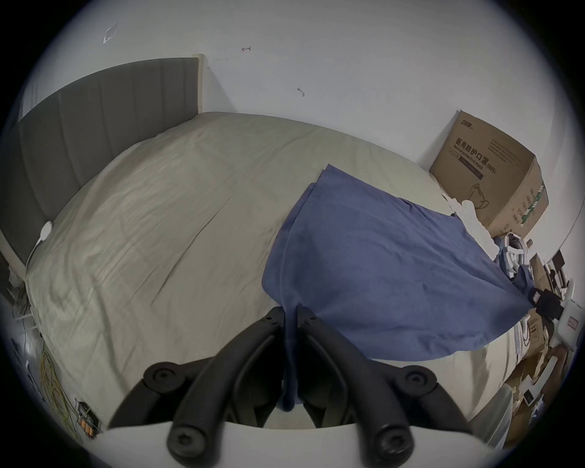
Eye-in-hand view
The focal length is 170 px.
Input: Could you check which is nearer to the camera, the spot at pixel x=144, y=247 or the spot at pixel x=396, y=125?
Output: The spot at pixel x=144, y=247 is in front.
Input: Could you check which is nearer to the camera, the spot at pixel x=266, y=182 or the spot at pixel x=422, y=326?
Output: The spot at pixel x=422, y=326 is in front.
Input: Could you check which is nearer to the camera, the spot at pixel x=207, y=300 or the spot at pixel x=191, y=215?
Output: The spot at pixel x=207, y=300 is in front.
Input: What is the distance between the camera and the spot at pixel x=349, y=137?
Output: Close to 76.5 cm.
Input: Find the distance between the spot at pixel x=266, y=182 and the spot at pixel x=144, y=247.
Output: Straight line: 26.1 cm.
